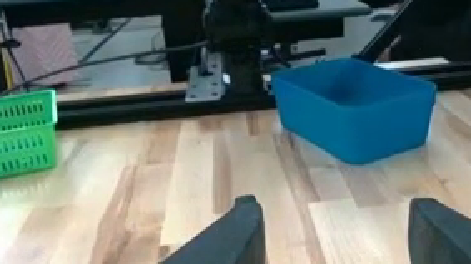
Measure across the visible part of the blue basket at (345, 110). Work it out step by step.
Real size ≈ 18.7 cm
Edges: (278, 112), (431, 112)
Size in the image = 431 - 278 = 153 px
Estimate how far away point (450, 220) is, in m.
0.094
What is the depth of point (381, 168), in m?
0.557
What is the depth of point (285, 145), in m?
0.632
